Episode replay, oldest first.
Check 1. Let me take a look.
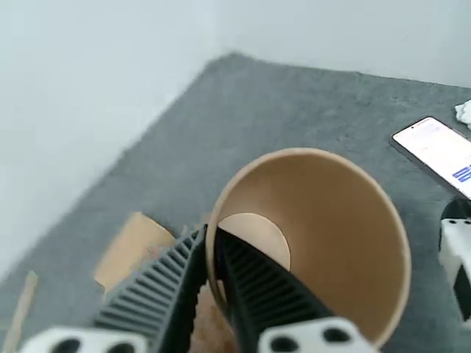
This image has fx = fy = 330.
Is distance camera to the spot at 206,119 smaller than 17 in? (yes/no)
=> No
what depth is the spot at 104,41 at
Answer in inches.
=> 20.5 in
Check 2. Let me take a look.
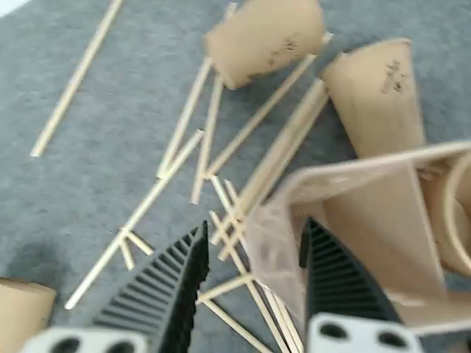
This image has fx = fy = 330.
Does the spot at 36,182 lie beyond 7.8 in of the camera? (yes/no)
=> Yes
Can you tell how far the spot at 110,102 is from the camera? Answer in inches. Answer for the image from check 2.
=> 12.9 in
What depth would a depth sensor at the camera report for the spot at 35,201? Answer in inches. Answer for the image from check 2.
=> 12.3 in
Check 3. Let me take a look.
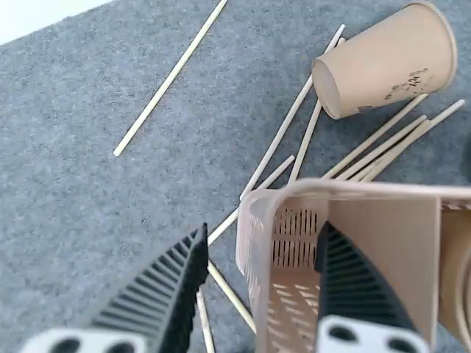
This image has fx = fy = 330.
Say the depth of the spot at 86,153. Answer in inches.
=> 12.1 in
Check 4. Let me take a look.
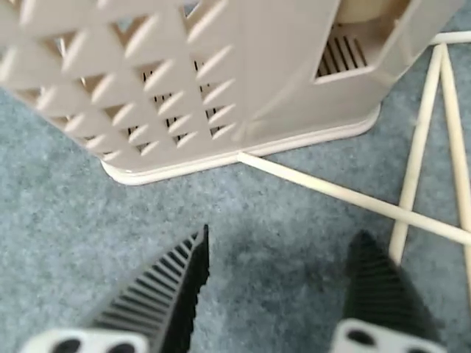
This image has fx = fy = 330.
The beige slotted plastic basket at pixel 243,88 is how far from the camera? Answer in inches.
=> 4.7 in
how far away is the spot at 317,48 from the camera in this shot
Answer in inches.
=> 4.1 in
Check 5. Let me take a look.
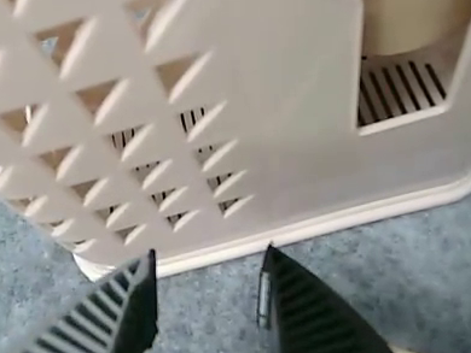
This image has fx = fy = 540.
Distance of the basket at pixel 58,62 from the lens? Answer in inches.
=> 3.7 in
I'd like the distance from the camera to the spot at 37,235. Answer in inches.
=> 8.1 in
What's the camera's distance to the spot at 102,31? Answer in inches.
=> 3.5 in
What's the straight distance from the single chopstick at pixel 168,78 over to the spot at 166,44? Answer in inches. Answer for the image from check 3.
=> 1.4 in
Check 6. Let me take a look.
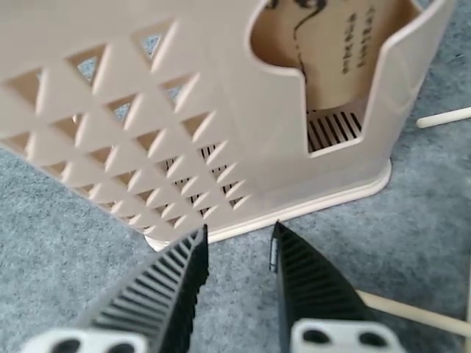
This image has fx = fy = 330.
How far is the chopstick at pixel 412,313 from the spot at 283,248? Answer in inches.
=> 3.1 in
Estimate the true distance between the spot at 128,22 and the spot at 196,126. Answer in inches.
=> 1.6 in
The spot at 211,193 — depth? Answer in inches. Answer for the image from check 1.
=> 20.5 in
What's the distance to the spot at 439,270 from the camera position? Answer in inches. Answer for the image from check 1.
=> 14.4 in
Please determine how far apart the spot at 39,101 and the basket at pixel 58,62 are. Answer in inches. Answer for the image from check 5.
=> 0.4 in
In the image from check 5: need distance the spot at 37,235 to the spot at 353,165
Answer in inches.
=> 4.9 in
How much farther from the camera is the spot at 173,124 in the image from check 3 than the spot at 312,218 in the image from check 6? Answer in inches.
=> 5.0 in
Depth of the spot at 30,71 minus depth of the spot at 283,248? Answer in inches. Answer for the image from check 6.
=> -1.5 in
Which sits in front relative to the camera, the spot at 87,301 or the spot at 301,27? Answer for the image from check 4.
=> The spot at 301,27
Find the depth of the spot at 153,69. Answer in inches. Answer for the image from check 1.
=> 24.4 in
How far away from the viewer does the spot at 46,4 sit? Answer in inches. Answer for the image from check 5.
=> 3.2 in
